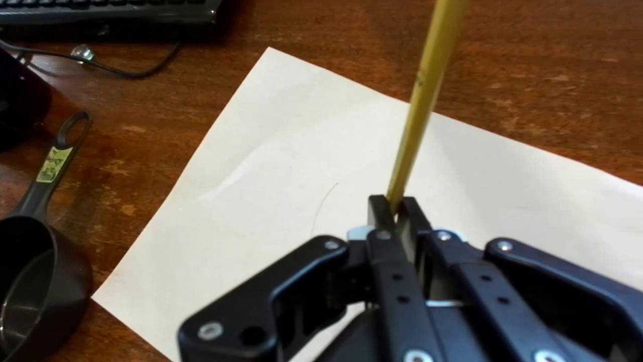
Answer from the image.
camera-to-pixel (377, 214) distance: 14.9 cm
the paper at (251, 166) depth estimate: 26.4 cm
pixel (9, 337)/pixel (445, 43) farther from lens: Pixel (9, 337)
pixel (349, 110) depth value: 26.8 cm
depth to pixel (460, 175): 23.4 cm
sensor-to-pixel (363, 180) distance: 24.5 cm
